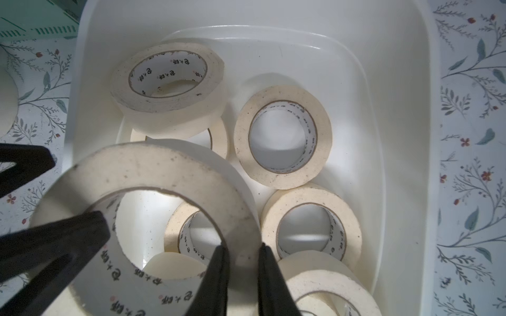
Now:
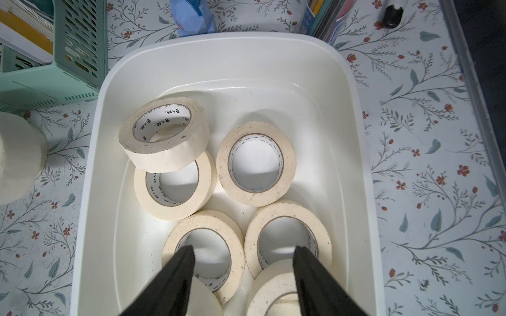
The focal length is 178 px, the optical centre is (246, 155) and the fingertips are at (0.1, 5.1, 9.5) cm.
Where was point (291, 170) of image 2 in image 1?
[325, 150]
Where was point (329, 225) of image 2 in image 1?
[359, 216]
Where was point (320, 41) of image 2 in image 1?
out of view
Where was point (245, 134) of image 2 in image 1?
[273, 101]
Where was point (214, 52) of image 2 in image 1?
out of view
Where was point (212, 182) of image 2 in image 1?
[227, 157]
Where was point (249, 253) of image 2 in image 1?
[267, 240]
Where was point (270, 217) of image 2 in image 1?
[295, 203]
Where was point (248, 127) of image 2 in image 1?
[277, 91]
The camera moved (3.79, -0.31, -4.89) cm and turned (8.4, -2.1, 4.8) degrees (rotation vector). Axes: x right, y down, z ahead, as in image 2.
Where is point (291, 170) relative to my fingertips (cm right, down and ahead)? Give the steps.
In image 1: (325, 150)
Lens distortion: small
Corrected for the turn = (325, 150) rotated by (-8.4, 2.1, -4.8) degrees = (334, 169)
Disparity in x = 334 − 291 = 43 px
Pixels from centre = 334 − 246 = 88 px
Depth = (focal length × move right − pixels from centre × move ahead) / disparity = (178 × 3.79 − 88 × (-4.89)) / 43 = (674.62 − (-430.32)) / 43 = 1104.94 / 43 = 25.7 cm
Right of the camera ≈ 6.5 cm
Down from the camera ≈ 2.0 cm
From the fingertips = (right, down, depth) − fingertips = (6.5, 2.0, 25.7) − (0.1, 5.1, 9.5) = (6.4, -3.1, 16.2) cm
Between the fingers? no
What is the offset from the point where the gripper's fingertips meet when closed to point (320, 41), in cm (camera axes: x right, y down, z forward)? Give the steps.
In image 1: out of view, so can't triangulate
Depth by eye ≈ 24.0 cm
Right of the camera ≈ 10.1 cm
Down from the camera ≈ -14.4 cm
From the fingertips = (right, down, depth) − fingertips = (10.1, -14.4, 24.0) − (0.1, 5.1, 9.5) = (10.0, -19.5, 14.5) cm
Between the fingers? no
